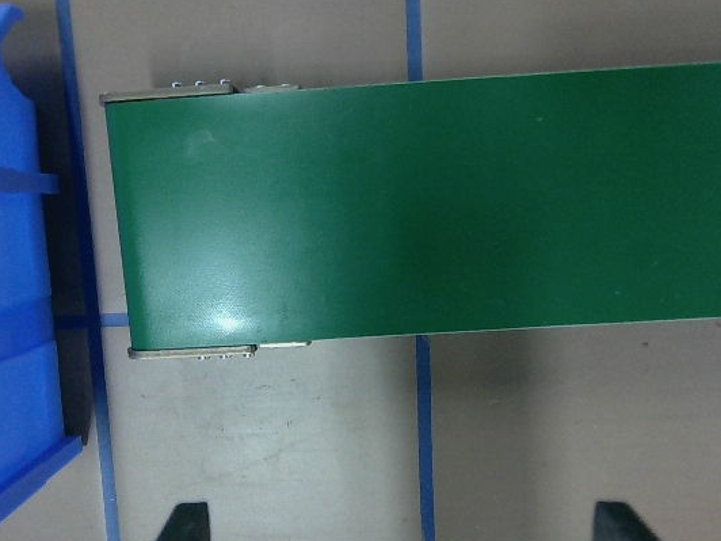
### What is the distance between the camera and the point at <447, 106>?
375 mm

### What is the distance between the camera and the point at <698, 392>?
459 mm

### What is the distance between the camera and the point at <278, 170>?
380 mm

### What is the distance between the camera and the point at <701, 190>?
380 mm

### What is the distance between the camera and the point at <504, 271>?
384 mm

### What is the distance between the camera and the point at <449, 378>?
460 mm

